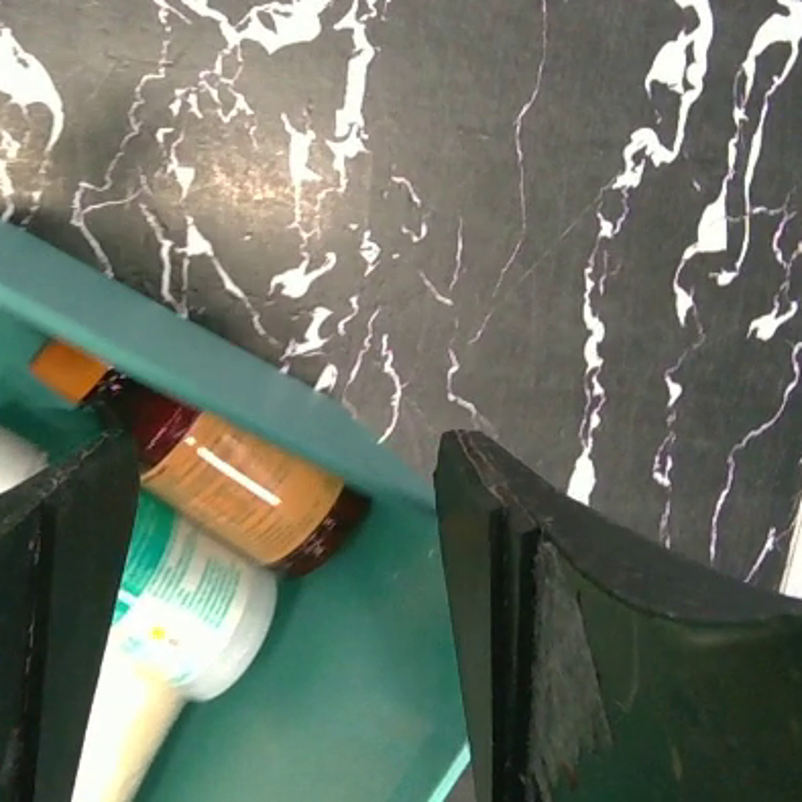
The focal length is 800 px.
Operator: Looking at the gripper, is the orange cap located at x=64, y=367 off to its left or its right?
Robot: Left
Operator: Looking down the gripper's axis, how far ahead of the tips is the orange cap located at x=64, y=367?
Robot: 52 mm
